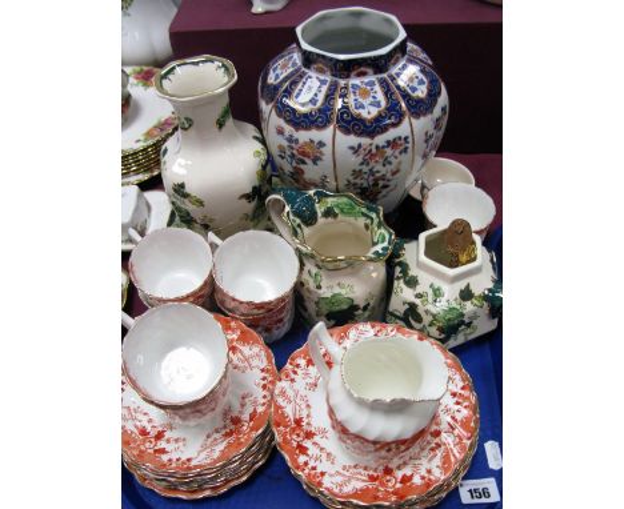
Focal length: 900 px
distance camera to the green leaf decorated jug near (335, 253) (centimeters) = 89.1
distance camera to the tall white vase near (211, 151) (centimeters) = 86.8
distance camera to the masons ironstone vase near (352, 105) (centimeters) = 82.1
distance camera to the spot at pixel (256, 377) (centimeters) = 82.6
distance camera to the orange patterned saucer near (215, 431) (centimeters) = 78.7
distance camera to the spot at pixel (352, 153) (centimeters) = 84.0
